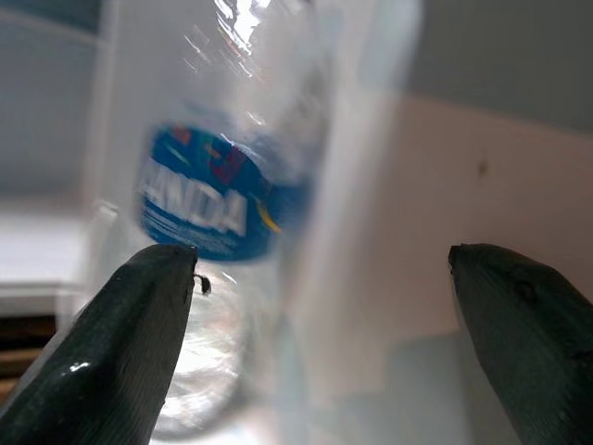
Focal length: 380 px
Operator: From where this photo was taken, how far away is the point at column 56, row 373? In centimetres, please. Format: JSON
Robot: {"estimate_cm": 5.4}
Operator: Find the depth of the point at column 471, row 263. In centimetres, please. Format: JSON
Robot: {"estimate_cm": 9.1}
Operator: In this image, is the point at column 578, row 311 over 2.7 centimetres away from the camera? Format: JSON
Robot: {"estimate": true}
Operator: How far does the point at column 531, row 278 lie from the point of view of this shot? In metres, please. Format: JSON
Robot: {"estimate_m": 0.072}
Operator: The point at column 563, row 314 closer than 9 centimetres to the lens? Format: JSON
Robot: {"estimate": true}
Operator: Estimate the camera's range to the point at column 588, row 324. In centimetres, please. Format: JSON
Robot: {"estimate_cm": 6.2}
